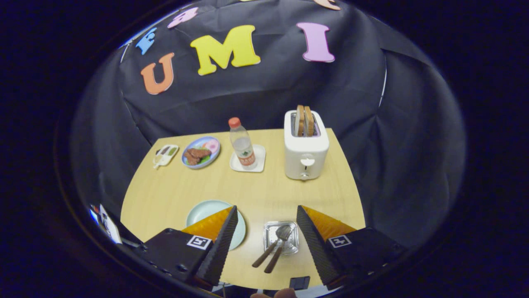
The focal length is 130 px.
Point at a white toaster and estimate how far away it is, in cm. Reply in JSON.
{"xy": [306, 148], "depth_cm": 32.6}
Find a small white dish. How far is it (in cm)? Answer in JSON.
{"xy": [259, 152], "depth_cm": 55.1}
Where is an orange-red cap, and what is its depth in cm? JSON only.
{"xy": [234, 122], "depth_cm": 33.4}
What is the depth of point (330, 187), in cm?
39.7
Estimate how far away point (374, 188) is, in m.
0.585
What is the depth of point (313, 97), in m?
0.614
